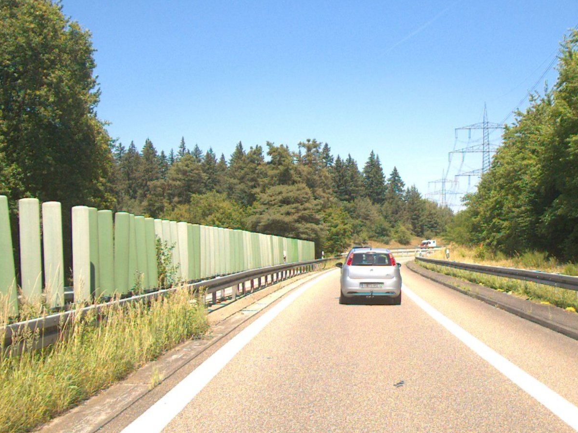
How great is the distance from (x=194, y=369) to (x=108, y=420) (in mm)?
2956

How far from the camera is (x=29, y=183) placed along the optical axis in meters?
36.0

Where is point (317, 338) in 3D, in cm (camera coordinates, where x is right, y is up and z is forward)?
(47, -195, 1312)

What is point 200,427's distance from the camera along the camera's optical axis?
6591 millimetres

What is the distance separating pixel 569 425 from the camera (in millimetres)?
6535

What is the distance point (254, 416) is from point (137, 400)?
1.42 meters

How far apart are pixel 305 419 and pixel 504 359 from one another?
456 centimetres

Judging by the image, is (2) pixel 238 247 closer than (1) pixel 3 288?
No

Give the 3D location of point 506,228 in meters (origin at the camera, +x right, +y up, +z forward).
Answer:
(18.51, -1.01, 65.29)

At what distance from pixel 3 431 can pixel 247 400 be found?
98.3 inches

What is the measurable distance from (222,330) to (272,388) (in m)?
5.89

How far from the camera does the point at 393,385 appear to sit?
8728 mm

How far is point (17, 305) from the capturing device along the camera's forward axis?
25.1 ft

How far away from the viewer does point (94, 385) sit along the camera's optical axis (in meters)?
7.96

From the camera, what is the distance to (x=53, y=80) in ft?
113

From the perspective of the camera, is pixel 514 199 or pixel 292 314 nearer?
pixel 292 314

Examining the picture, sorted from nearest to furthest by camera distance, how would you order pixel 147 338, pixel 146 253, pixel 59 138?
pixel 147 338
pixel 146 253
pixel 59 138

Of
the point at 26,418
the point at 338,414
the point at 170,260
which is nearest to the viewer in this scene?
the point at 26,418

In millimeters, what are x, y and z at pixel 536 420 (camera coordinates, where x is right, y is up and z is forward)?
(2201, -1738, 6779)

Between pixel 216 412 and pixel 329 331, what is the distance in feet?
23.2

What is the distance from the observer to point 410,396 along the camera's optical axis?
7956mm

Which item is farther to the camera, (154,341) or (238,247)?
(238,247)

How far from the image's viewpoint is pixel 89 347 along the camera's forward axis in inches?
346
